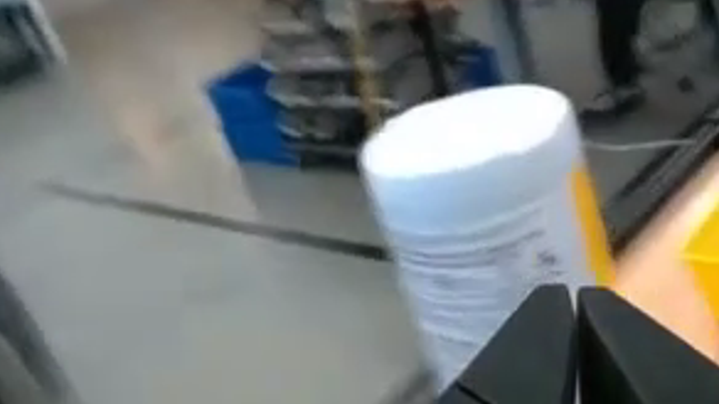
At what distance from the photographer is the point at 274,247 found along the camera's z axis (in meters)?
3.194

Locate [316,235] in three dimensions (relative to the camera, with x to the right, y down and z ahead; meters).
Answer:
(-0.153, 0.128, 3.190)

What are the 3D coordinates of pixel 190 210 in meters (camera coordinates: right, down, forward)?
(-0.754, 0.038, 3.880)

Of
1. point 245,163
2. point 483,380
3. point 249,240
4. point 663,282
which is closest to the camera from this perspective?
point 483,380

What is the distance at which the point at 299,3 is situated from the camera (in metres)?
3.511

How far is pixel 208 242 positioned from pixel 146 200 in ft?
2.941

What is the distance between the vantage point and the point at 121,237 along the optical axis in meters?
3.832

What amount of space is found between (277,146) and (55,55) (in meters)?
1.859

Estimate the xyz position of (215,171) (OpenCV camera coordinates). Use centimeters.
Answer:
(-71.9, -16.1, 431.8)

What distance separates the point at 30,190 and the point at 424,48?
2.654m

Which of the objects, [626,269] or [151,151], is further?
[151,151]

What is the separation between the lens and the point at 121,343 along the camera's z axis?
2.867 m

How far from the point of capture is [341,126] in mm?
3695

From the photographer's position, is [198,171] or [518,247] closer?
[518,247]

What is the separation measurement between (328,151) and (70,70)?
7.194 feet

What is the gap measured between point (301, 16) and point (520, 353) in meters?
3.567

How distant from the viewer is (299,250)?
122.75 inches

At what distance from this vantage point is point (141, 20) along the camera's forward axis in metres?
5.241

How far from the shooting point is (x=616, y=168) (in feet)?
8.578

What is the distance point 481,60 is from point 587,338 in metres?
3.609

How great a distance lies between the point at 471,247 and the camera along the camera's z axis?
0.360 m

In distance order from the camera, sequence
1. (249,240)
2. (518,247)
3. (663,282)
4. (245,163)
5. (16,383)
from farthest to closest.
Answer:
(245,163)
(249,240)
(16,383)
(663,282)
(518,247)

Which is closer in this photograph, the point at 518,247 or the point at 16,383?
the point at 518,247
